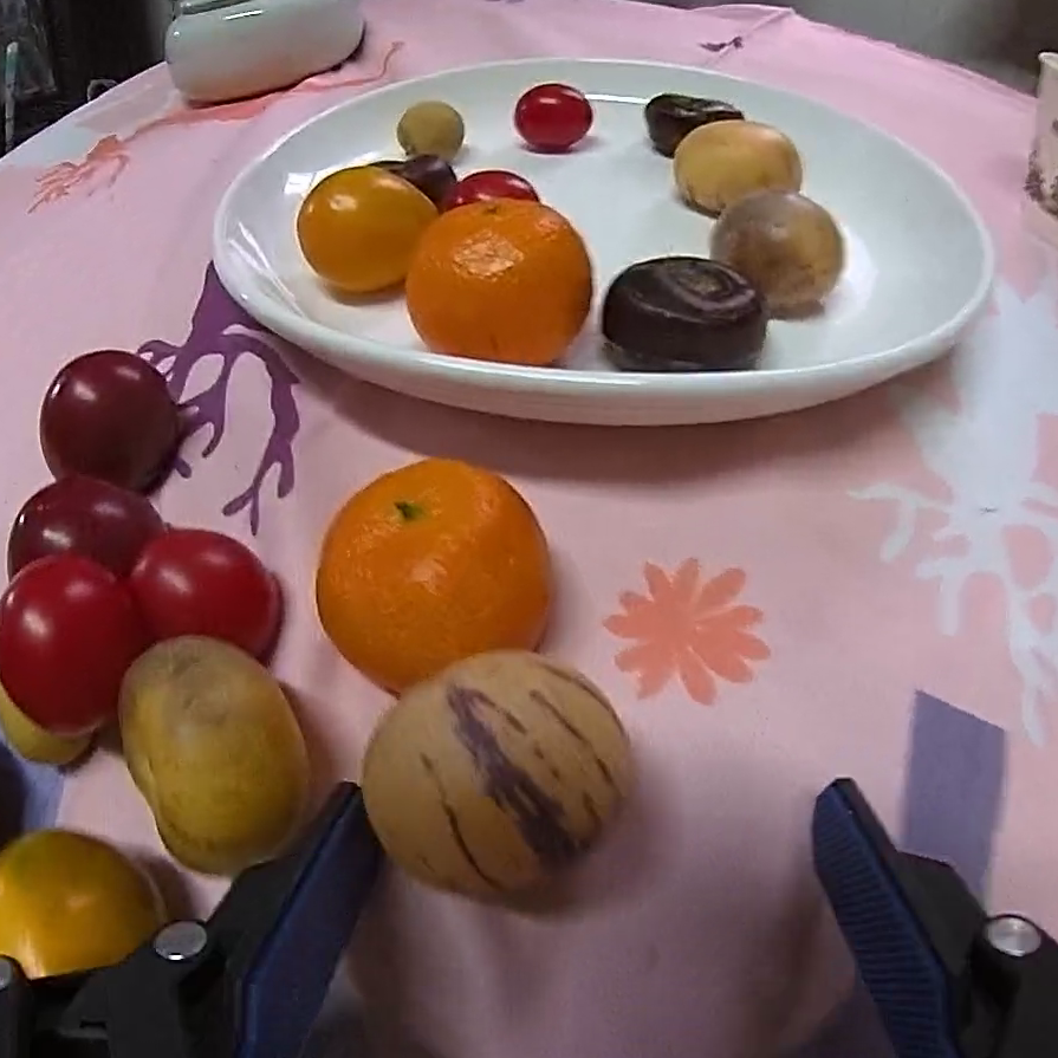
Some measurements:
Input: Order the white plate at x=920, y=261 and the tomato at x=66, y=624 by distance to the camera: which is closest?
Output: The tomato, I think.
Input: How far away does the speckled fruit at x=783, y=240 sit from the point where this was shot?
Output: Looks like 17.8cm.
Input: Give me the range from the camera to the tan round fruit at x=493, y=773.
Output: Looks like 9.3cm.
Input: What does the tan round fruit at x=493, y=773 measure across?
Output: Around 3.8cm, I'd say.
